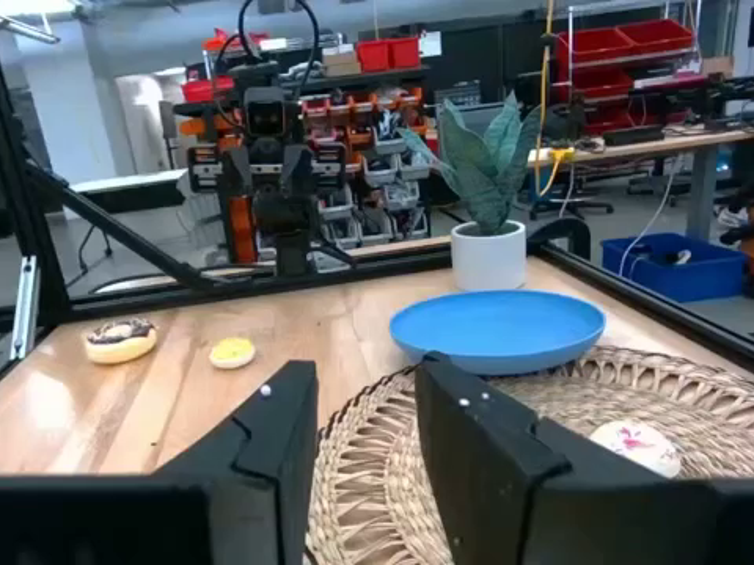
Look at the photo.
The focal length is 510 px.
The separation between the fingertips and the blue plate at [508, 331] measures 442 millimeters.
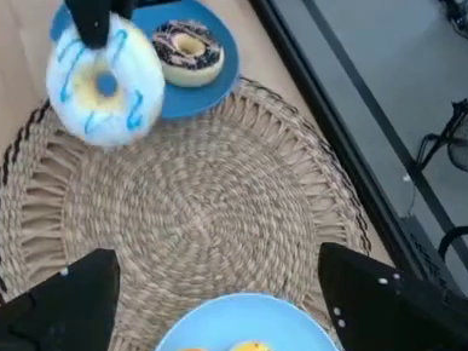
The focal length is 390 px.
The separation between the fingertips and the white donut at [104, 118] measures 178 millimeters.
